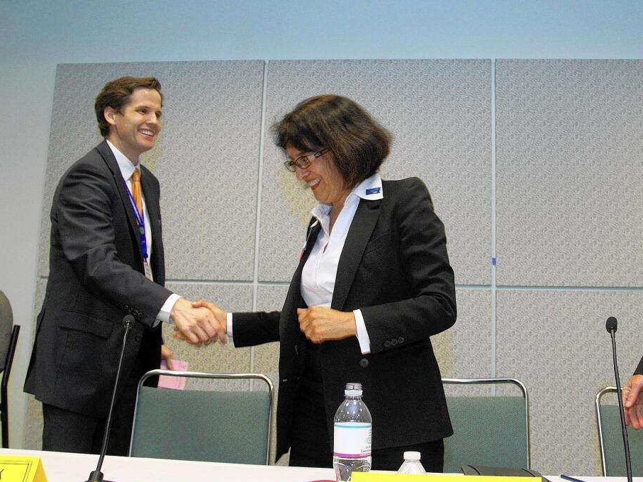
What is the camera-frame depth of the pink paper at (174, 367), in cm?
250.2
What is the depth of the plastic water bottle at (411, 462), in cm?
124.3
